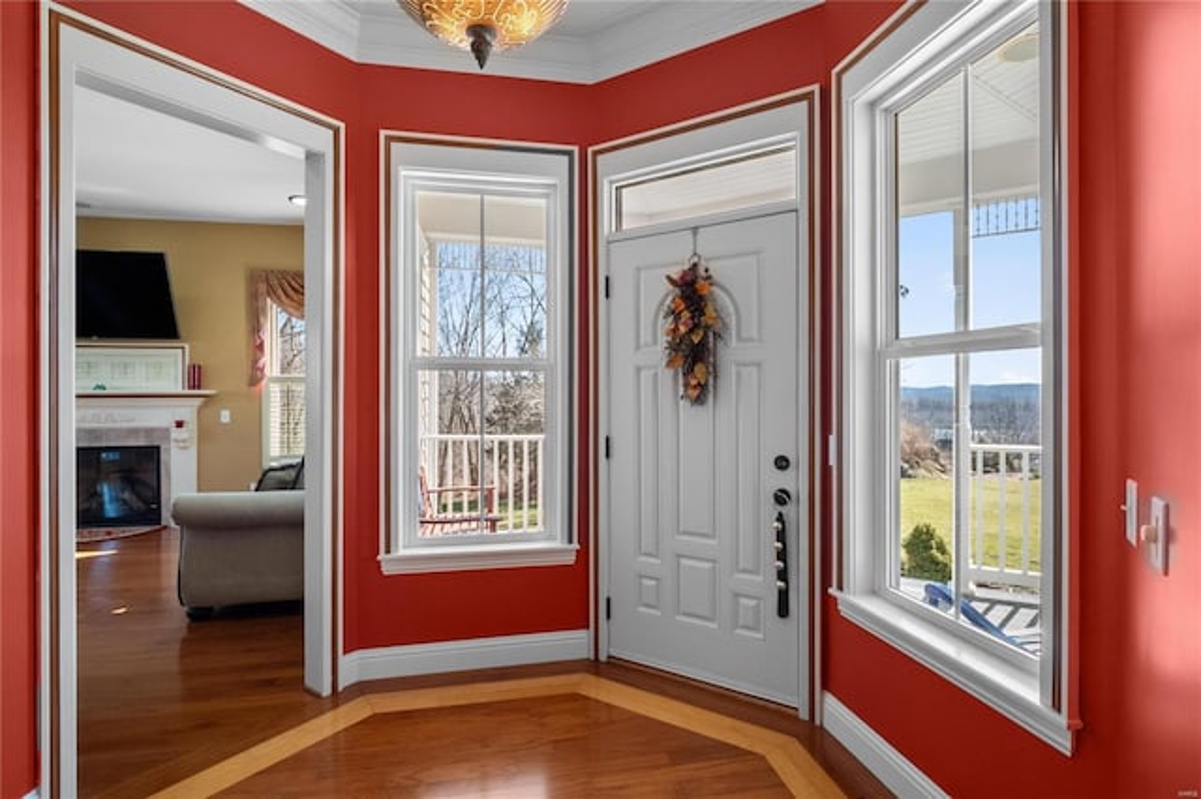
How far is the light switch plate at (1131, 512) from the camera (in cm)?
140.2
